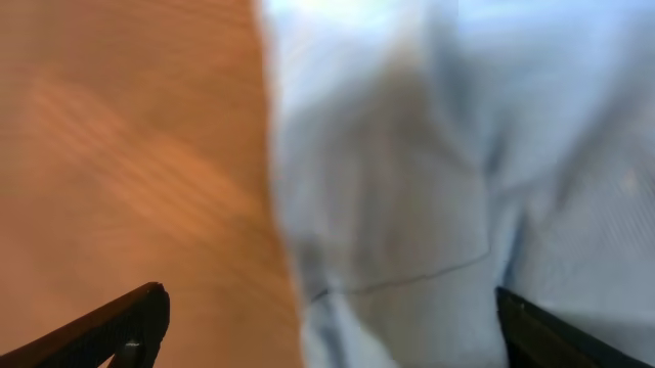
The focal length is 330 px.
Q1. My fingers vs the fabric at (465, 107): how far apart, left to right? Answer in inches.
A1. right: 1.7

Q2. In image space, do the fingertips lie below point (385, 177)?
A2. yes

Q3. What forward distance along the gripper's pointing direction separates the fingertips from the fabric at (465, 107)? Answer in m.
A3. 0.035

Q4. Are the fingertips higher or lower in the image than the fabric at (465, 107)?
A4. lower

